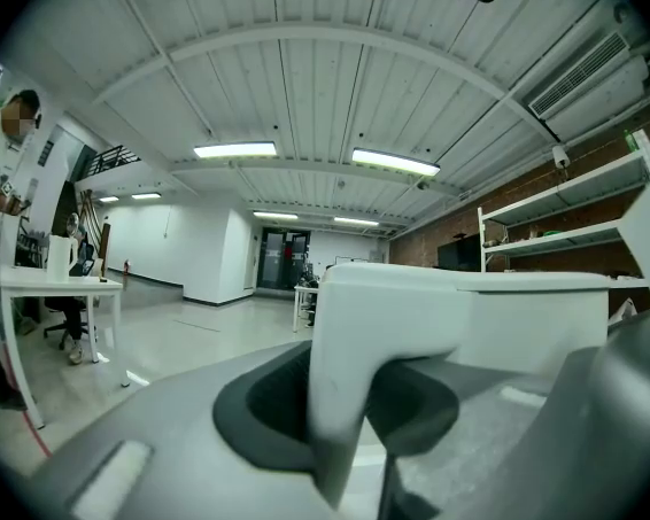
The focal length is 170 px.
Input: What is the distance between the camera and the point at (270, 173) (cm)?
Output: 311.5 cm
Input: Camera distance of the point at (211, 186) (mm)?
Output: 3591 mm
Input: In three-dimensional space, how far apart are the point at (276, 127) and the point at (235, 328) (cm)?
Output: 296.2 cm
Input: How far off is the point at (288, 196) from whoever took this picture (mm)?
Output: 4145 mm
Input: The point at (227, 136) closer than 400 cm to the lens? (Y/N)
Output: Y
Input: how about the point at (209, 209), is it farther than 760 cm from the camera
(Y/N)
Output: N
